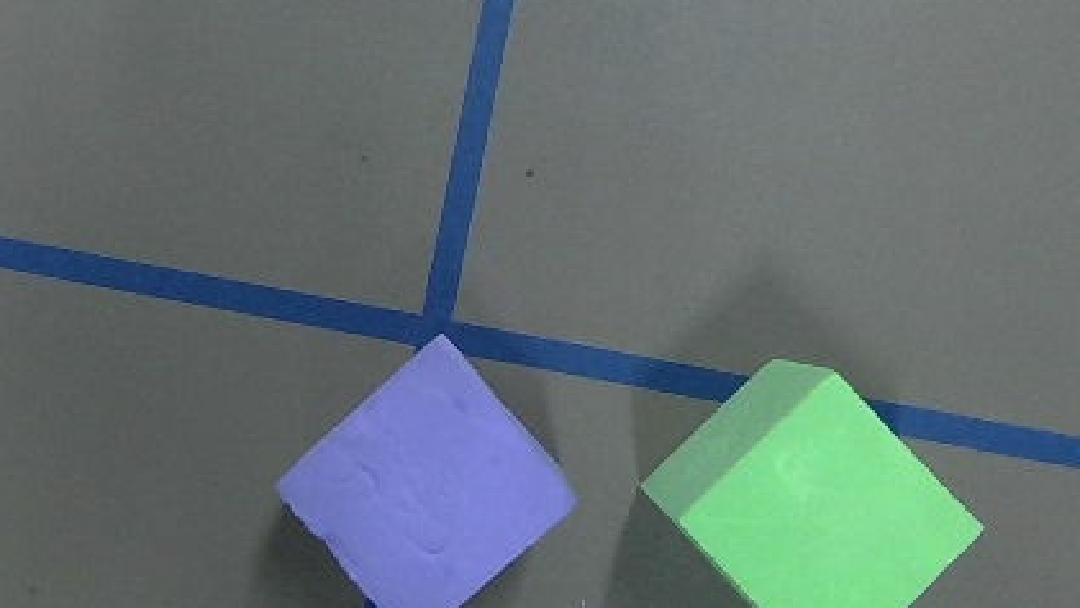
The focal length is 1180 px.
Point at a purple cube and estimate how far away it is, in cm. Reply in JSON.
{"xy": [427, 491], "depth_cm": 32.3}
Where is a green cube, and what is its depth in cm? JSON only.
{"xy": [809, 504], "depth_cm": 32.1}
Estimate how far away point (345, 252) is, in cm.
38.5
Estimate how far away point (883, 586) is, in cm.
32.0
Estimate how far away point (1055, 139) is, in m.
0.387
